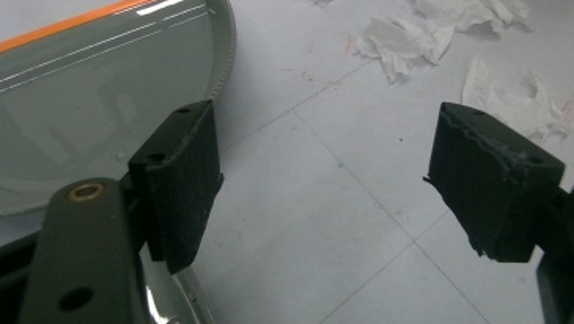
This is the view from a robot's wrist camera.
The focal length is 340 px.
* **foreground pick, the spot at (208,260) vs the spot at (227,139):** spot at (208,260)
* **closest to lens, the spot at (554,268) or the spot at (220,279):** spot at (554,268)
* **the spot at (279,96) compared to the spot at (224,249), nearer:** spot at (224,249)
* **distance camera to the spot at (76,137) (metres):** 0.185
